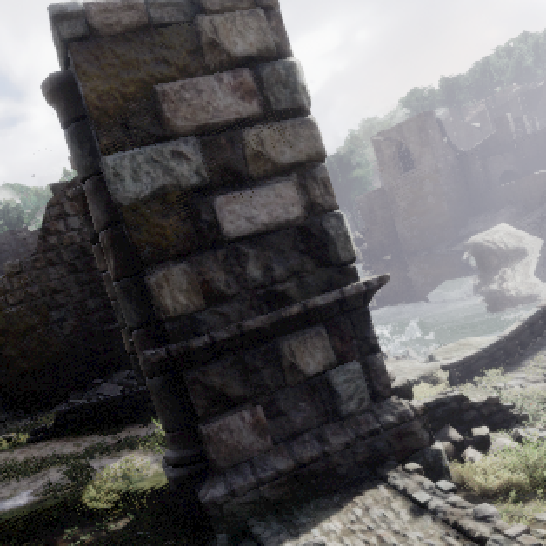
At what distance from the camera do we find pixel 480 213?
51707 millimetres

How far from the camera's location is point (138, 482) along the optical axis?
788cm

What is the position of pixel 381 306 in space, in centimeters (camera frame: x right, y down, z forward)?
(816, 268, 4109)

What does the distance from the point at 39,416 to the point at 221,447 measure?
418 inches

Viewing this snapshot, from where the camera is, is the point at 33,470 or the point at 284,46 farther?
the point at 33,470

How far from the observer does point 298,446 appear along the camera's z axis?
21.7ft

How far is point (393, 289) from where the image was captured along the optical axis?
4615cm

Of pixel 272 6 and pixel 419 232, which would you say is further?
pixel 419 232

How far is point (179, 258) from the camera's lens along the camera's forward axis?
6497 mm

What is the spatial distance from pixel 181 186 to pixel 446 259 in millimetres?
42470

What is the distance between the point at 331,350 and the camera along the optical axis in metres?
6.84

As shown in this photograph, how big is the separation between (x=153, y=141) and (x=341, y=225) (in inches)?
94.0

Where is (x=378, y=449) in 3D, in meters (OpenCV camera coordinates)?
(1.34, 2.24, 6.74)

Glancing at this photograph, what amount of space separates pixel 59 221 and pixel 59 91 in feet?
35.6

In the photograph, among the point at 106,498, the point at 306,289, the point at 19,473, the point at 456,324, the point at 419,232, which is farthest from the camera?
the point at 419,232

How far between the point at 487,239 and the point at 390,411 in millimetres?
29894

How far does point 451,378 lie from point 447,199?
38.8 m

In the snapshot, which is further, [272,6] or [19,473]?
[19,473]

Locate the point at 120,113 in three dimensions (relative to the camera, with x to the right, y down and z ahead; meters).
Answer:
(-1.64, -1.69, 6.43)

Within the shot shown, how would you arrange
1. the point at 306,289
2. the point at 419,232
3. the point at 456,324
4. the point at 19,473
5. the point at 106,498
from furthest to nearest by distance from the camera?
the point at 419,232, the point at 456,324, the point at 19,473, the point at 106,498, the point at 306,289

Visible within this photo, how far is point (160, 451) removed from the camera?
8.71m

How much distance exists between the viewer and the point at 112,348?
17123 mm

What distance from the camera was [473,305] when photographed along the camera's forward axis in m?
32.3
